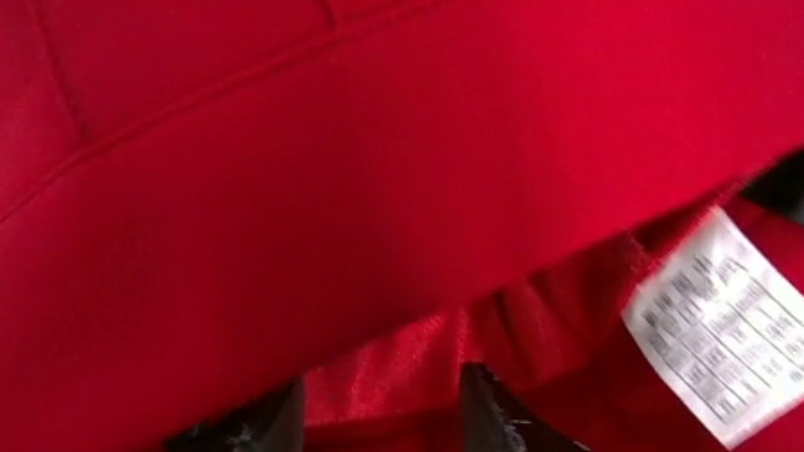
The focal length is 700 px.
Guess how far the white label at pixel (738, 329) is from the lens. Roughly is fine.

Approx. 11 centimeters.

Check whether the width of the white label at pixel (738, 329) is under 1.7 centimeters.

No.

